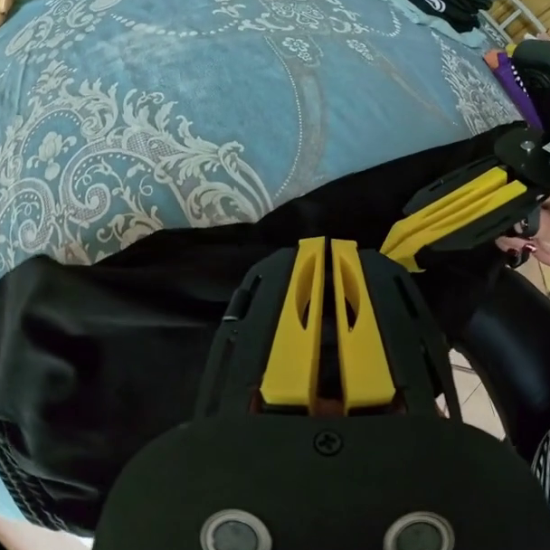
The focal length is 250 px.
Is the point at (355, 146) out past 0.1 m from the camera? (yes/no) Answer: Yes.
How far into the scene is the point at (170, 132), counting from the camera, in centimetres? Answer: 24.6 cm or so.
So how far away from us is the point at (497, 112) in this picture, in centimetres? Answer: The depth is 40.1 cm.
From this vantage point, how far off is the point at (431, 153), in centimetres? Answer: I'd say 30.3 cm.
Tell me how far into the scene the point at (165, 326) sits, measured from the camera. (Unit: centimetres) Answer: The depth is 20.9 cm.
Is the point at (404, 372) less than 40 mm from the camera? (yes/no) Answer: No.
